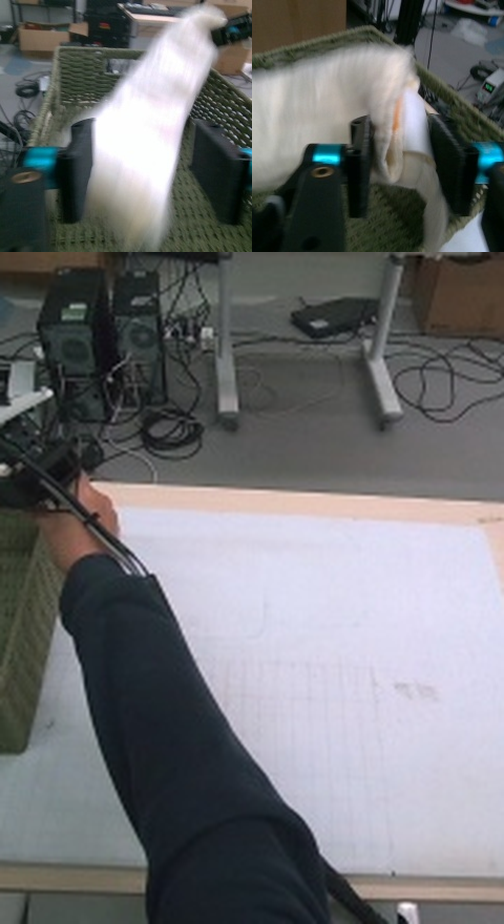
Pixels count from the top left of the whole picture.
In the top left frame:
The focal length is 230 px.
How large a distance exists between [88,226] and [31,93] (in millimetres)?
1753

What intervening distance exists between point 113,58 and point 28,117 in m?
1.28

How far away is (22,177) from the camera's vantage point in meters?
0.07

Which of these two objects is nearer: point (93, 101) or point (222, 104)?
point (222, 104)

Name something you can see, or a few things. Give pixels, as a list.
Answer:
- blurred cloth (145,121)

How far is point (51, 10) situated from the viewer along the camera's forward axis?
109.70 inches

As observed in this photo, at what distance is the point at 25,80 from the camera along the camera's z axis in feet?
6.58

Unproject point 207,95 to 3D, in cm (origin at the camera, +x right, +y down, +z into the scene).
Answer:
(13.3, -5.1, 37.7)

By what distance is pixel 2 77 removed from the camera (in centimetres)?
201.6

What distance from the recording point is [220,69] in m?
2.51

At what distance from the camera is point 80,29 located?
2458mm

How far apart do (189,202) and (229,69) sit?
2.57 m

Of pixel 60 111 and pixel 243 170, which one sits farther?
pixel 60 111

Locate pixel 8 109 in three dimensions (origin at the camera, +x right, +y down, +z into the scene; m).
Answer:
(-0.846, -0.117, 1.619)

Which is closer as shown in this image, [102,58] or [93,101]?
[102,58]

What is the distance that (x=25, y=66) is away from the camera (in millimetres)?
2246

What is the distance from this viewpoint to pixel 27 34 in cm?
225.3

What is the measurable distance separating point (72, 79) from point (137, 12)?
4.400ft
